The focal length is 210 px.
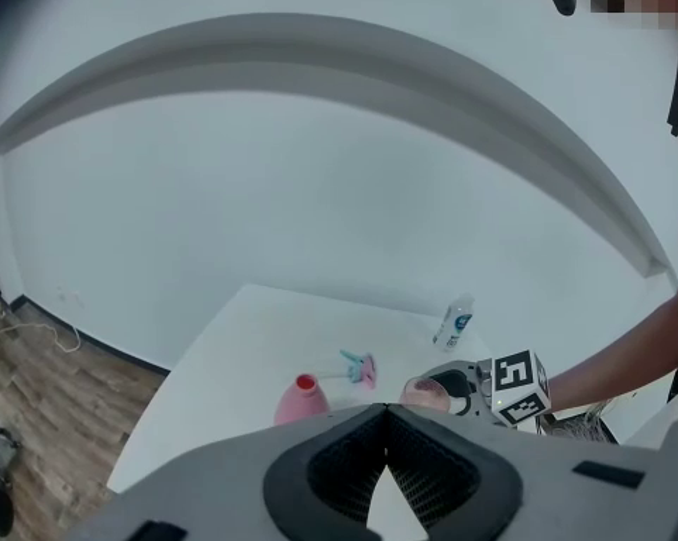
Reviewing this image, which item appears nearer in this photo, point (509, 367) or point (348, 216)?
point (509, 367)

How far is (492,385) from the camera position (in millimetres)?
204

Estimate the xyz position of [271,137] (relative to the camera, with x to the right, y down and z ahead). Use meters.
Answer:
(-0.208, -0.391, 0.595)

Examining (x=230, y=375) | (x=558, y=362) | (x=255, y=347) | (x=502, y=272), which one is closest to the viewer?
(x=230, y=375)

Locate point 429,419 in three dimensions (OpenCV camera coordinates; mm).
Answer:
(39, 69, 77)

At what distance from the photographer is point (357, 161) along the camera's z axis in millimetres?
596

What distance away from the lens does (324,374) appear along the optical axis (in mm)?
408

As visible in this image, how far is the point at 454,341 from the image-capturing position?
49.7 cm

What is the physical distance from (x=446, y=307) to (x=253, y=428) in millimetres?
706

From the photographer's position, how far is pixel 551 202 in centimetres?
53.8

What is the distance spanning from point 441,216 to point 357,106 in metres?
0.41

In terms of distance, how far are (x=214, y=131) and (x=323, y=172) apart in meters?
0.38

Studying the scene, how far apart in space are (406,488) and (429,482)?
28mm

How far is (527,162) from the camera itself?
0.52m

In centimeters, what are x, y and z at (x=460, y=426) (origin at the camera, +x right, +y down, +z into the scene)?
(4.7, 6.3, 6.3)

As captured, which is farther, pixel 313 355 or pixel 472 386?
pixel 313 355

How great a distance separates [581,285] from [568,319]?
0.20m

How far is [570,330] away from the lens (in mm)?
689

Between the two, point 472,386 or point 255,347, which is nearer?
point 472,386

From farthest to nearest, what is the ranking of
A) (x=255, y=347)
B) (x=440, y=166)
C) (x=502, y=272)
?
(x=502, y=272), (x=440, y=166), (x=255, y=347)

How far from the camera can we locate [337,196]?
634mm

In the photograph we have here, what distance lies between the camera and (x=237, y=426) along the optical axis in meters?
0.28

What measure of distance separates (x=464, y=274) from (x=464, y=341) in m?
0.24
